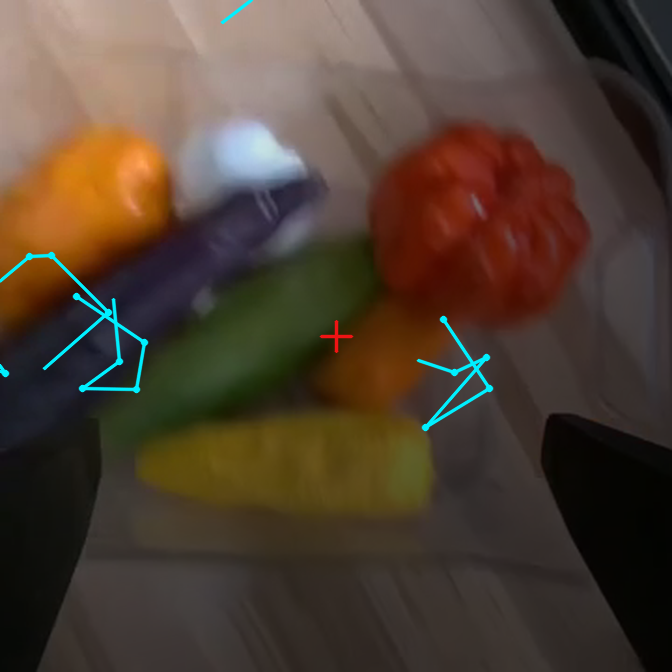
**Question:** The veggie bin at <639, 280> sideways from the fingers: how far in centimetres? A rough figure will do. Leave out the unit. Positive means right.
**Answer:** 18

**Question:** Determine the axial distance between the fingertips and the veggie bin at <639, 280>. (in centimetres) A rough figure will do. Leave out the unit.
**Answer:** 21

